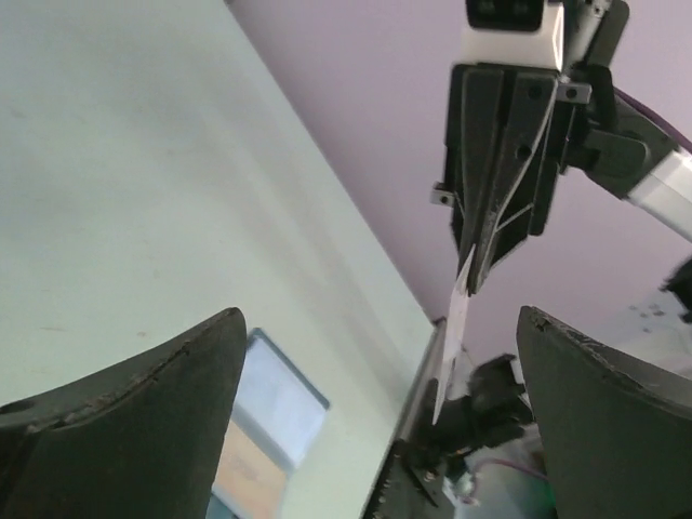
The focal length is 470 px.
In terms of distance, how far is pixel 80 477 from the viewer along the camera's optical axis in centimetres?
7.2

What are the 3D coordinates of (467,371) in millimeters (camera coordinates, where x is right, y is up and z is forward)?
(226, -207, 841)

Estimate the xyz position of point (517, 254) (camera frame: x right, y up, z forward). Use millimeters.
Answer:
(313, 9, 824)

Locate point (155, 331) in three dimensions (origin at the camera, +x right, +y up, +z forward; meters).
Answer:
(-0.141, -0.053, 0.357)

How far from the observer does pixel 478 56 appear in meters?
0.26

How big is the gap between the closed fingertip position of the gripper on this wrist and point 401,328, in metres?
0.57

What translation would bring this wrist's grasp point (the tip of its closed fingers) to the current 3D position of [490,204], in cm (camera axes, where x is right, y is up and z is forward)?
(6.6, 4.7, 9.4)

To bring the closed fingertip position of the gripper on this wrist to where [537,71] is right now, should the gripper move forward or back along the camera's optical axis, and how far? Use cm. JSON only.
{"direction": "forward", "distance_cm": 9.4}

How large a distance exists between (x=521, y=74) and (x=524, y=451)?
79.8 centimetres

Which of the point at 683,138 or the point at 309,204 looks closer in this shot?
the point at 683,138

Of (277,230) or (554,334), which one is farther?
(277,230)

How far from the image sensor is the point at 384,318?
26.87 inches

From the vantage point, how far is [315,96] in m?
0.86

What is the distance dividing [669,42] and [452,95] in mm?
586

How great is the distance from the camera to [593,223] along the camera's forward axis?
76.4cm

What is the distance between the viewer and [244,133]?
622 mm

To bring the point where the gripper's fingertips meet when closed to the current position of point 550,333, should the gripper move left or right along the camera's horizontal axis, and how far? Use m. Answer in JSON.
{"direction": "right", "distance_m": 0.041}

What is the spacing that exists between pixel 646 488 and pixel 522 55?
0.780ft

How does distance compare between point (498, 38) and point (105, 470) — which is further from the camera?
point (498, 38)

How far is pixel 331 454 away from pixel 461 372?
1.417 ft

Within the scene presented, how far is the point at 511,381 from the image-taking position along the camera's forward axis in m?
0.54

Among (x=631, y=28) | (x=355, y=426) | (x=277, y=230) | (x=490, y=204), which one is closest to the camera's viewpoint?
(x=490, y=204)

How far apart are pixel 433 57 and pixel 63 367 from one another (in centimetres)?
70.2

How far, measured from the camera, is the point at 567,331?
111 millimetres

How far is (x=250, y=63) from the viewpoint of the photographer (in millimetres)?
749

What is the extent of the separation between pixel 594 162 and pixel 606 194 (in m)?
0.49

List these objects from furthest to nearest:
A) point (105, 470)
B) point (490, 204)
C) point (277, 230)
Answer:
point (277, 230)
point (490, 204)
point (105, 470)
